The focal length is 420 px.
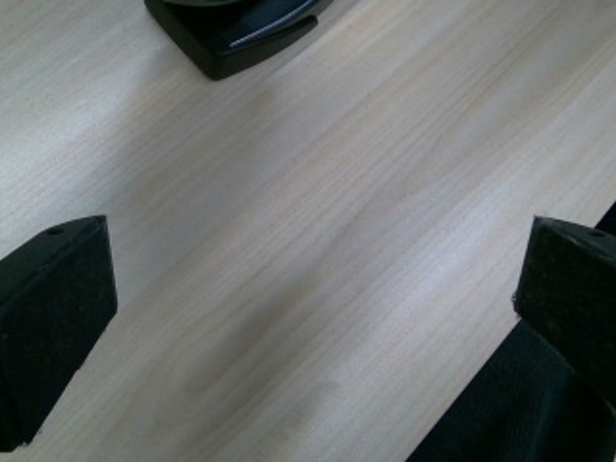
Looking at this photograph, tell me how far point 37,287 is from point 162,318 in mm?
80

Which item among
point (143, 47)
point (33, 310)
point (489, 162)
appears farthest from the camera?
point (489, 162)

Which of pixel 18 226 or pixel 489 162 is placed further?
pixel 489 162

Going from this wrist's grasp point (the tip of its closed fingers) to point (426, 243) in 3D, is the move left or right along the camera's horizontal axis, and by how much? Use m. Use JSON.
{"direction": "right", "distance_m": 0.042}

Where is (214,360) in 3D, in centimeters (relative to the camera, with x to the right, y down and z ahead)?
(-3.2, 4.5, 14.2)

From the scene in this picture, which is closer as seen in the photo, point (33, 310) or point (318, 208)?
point (33, 310)

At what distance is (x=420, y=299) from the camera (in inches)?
6.39

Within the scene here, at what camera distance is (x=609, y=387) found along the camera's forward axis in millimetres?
75

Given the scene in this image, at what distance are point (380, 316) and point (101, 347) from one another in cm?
9.8

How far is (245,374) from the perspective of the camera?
5.64 inches

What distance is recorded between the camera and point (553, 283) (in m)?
0.086

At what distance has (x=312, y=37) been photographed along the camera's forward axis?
172 millimetres

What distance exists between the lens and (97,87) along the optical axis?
0.490ft

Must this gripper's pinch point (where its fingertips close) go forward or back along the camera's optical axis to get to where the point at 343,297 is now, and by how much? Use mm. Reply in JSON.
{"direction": "forward", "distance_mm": 44}

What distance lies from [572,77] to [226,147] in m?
0.163

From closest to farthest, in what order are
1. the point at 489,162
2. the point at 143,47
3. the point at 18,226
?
the point at 18,226 → the point at 143,47 → the point at 489,162

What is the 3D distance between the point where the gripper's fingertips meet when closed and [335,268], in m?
0.047

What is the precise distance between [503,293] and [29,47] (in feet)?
0.667

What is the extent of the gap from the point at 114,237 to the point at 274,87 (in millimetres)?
83

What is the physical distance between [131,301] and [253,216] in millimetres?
51

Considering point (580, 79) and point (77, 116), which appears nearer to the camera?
point (77, 116)

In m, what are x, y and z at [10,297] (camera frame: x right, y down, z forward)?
(-0.044, 0.010, 0.059)

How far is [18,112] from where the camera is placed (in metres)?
0.142

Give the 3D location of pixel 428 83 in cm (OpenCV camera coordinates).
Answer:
(5.1, -6.3, 18.0)

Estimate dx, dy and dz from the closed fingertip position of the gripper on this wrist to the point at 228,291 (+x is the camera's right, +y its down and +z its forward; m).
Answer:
(-0.033, 0.019, 0.035)

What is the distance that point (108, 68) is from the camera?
15.1 centimetres

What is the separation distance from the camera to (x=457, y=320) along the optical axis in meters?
0.164
